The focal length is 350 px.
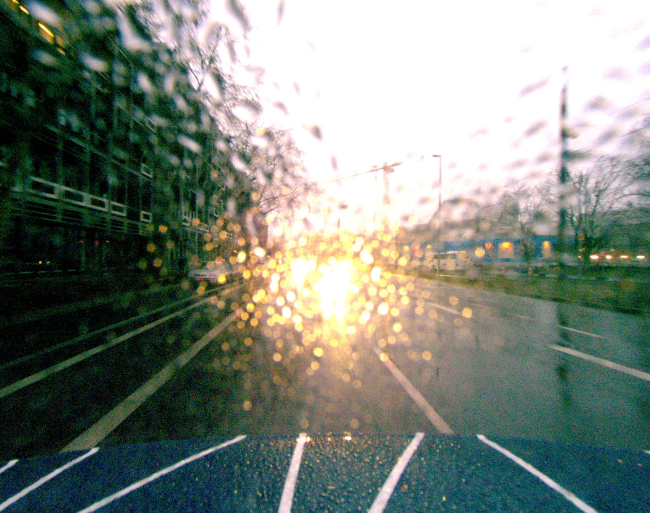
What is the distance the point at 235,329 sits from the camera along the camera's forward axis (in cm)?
826

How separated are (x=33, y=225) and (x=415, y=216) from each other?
2814cm

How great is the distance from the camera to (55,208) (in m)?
17.8

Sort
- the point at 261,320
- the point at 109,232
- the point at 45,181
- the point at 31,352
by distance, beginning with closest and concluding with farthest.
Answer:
the point at 31,352
the point at 261,320
the point at 45,181
the point at 109,232

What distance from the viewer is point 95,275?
23.2m

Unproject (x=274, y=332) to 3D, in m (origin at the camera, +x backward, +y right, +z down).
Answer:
(-7.86, -1.19, 1.74)

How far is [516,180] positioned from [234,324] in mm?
56462

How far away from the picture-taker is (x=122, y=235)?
29.6 meters

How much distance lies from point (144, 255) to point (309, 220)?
63.8ft

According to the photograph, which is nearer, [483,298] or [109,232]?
[483,298]

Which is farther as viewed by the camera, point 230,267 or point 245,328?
point 230,267

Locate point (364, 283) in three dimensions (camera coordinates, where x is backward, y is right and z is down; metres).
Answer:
(-23.77, 2.59, 1.89)

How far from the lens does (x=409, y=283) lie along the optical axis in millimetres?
32025

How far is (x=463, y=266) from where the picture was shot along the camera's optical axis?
62480mm

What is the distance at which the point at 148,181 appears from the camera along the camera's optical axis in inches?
1186

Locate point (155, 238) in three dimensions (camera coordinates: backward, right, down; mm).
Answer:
(-30281, -15321, -1628)

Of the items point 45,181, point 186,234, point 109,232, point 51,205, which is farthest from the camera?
point 186,234

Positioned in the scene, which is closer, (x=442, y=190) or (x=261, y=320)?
(x=261, y=320)

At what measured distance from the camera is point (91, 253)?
2298 cm

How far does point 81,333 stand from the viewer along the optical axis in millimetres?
7535

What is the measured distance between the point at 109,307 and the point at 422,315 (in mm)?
10221

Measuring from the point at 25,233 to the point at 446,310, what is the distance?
68.0 feet

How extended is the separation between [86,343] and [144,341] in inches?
43.3
